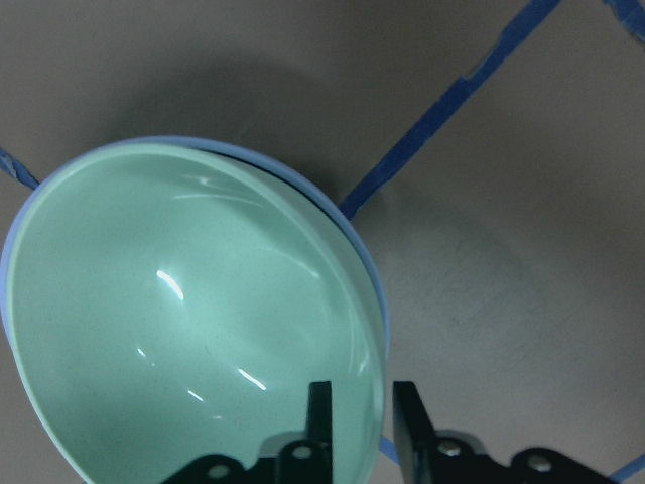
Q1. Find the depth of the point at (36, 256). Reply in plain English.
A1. Estimated at 174 millimeters.

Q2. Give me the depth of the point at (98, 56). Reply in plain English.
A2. That's 212 millimeters.

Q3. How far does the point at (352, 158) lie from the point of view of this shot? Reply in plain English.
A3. About 223 millimeters.

